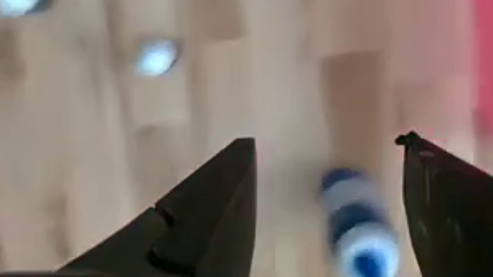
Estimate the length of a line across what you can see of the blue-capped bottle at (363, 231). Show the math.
Real size ~ 3.1 cm
Opposite edges: (329, 239), (389, 225)
Size in the image = sqrt((389 - 329)**2 + (239 - 225)**2) = 62 px
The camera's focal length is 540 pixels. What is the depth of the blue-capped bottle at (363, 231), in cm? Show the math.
Distance = focal length * real size / size in the image = 540 * 3.1 / 62 = 27.0 cm
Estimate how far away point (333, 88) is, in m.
0.339
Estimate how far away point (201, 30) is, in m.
0.334
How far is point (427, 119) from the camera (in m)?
0.341
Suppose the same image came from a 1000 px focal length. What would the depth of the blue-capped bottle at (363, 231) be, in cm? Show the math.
Distance = focal length * real size / size in the image = 1000 * 3.1 / 62 = 50.0 cm
